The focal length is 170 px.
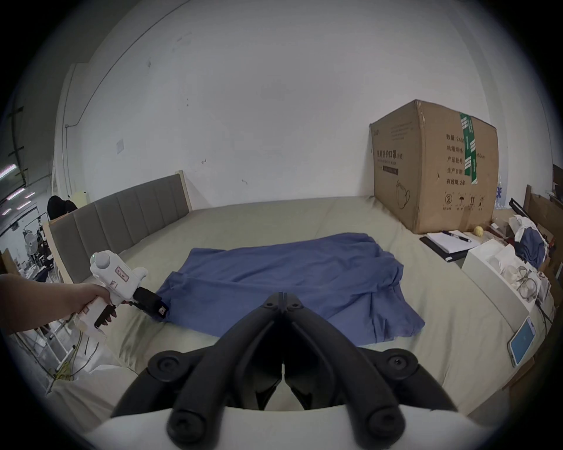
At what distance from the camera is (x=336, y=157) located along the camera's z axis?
1.020 m

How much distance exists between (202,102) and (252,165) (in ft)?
2.324

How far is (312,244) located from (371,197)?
2.472 ft

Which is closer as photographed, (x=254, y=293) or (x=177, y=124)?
(x=254, y=293)

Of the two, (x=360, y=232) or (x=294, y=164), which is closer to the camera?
(x=360, y=232)

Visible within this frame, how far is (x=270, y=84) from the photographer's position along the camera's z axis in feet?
2.916

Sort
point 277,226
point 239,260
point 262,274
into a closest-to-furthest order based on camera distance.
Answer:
1. point 262,274
2. point 239,260
3. point 277,226

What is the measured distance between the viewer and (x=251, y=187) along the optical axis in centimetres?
122.3

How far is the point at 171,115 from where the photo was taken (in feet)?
3.543

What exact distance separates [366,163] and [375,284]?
940mm

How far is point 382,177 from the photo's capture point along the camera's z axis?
84.8 cm

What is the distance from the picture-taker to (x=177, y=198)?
121.1 centimetres

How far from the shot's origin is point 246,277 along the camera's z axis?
17.08 inches

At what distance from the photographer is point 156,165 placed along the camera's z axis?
1300mm

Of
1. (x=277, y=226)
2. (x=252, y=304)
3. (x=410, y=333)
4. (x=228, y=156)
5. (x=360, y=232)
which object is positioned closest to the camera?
(x=410, y=333)

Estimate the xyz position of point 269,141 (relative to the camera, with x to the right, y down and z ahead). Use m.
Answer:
(-0.078, -0.578, 1.064)

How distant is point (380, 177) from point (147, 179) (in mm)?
2120

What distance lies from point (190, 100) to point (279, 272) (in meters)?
1.508

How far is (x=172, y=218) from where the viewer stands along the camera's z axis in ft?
3.779

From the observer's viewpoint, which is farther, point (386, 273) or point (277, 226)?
point (277, 226)

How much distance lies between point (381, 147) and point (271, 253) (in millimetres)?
846

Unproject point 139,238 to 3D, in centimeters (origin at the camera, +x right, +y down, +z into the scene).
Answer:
(-93.7, 9.0, 83.8)

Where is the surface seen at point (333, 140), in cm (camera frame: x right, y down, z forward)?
(34.4, -56.2, 98.0)
